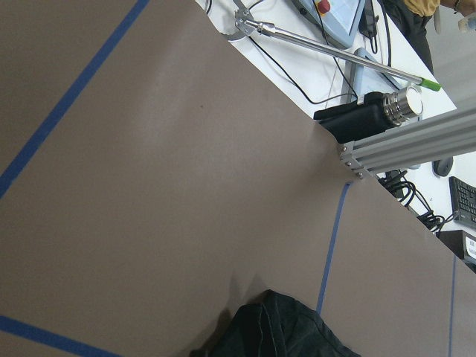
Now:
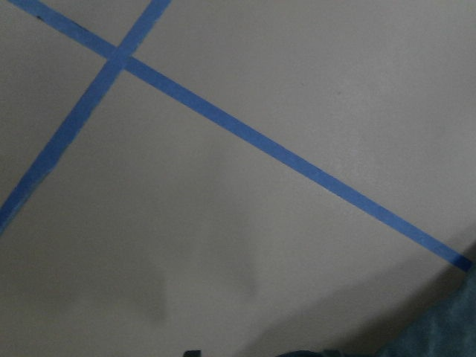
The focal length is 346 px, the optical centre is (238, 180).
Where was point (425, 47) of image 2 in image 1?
[205, 228]
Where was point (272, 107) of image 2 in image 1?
[68, 308]
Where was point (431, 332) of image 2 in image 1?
out of view
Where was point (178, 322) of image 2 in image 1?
out of view
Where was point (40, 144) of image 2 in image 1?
out of view
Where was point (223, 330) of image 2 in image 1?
out of view
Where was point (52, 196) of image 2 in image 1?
out of view
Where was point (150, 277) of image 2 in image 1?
out of view
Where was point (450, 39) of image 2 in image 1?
[226, 216]
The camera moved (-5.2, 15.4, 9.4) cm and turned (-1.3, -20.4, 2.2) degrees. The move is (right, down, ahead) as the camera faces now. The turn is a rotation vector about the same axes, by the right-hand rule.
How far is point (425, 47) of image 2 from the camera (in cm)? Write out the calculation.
In image 1: (205, 228)
Lens distortion: small
Without the rotation = (205, 228) rotated by (1.3, 20.4, -2.2) degrees = (332, 220)
Disparity in y = 220 − 47 = 173 px
Pixels from centre = 220 − 180 = 40 px
Depth = (focal length × move down − pixels from centre × move ahead) / disparity = (346 × 15.4 − 40 × 9.4) / 173 = (5328.4 − 376) / 173 = 4952.4 / 173 = 28.6 cm
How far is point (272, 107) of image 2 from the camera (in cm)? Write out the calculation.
In image 1: (68, 308)
Lens distortion: small
Without the rotation = (68, 308) rotated by (1.3, 20.4, -2.2) degrees = (208, 291)
Disparity in y = 291 − 107 = 184 px
Pixels from centre = 291 − 180 = 111 px
Depth = (focal length × move down − pixels from centre × move ahead) / disparity = (346 × 15.4 − 111 × 9.4) / 184 = (5328.4 − 1043.4) / 184 = 4285 / 184 = 23.3 cm
